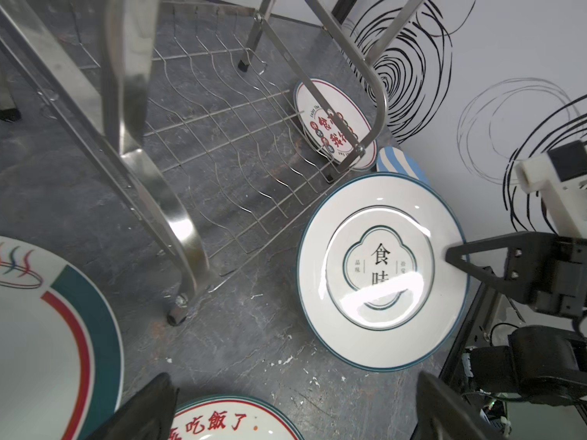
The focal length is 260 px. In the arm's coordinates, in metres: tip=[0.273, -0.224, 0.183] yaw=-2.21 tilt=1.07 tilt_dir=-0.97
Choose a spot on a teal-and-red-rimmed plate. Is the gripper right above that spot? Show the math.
Teal-and-red-rimmed plate: at (7, 342)
Spot straight below the gripper: (188, 389)
Offset right in the image ≈ -0.125 m
Offset up in the image ≈ 0.026 m
Image right, in the arm's axes = (cos(yaw), sin(yaw)) = (cos(-2.21), sin(-2.21)) = (-0.597, -0.803)
Image up, in the arm's axes = (-sin(yaw), cos(yaw)) = (0.803, -0.597)
Move = offset right × image right + offset up × image up = -0.125 × (-0.597, -0.803) + 0.026 × (0.803, -0.597) = (0.096, 0.085) m
Target = tip + move = (0.273, -0.224) + (0.096, 0.085) = (0.369, -0.139) m
Length of the move = √(0.096² + 0.085²) = 0.128 m
Lined up (within 0.02 m)? 0.128 ≥ 0.02, so no
